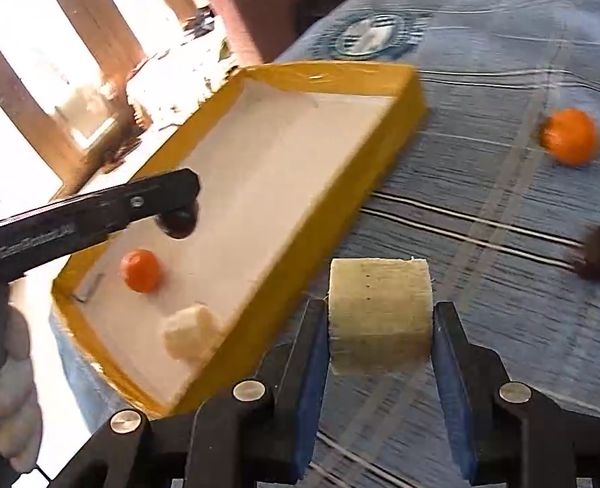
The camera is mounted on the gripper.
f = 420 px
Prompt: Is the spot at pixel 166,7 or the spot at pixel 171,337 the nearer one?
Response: spot at pixel 171,337

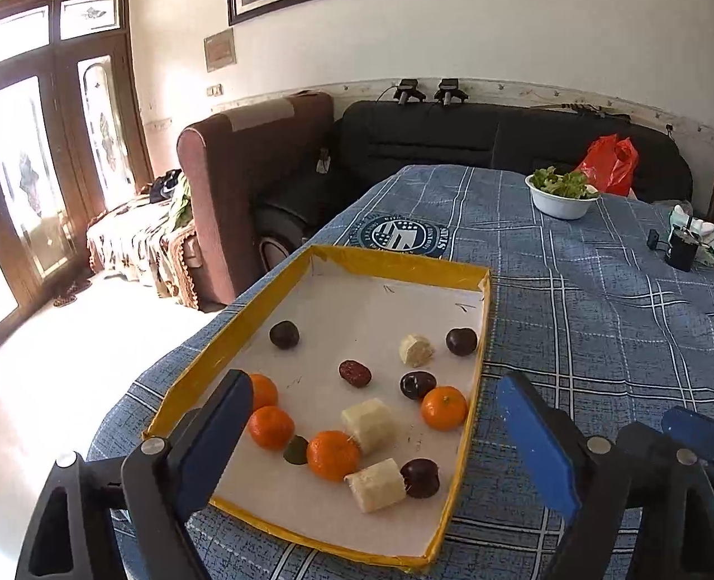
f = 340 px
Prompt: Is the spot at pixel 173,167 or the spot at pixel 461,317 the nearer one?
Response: spot at pixel 461,317

